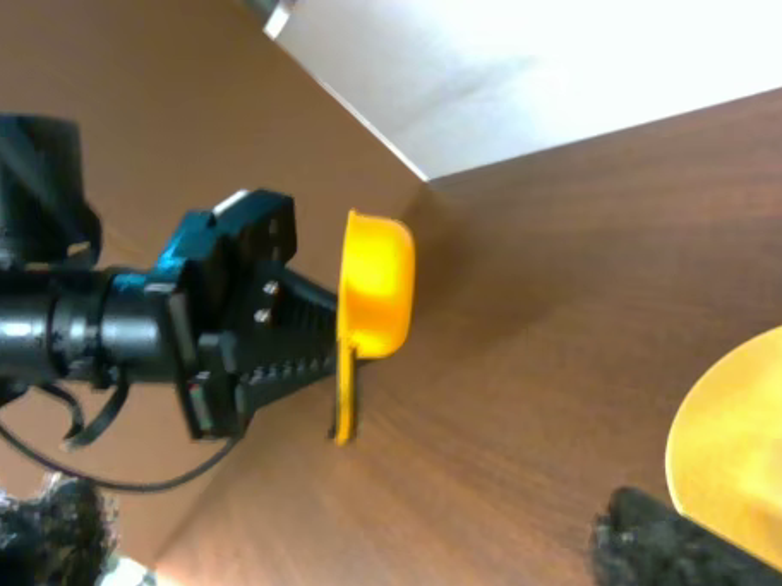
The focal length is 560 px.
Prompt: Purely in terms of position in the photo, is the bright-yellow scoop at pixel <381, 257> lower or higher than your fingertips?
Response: higher

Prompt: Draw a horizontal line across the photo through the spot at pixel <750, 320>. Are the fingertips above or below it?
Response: below

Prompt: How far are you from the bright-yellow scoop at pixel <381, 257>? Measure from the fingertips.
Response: 14.1 centimeters

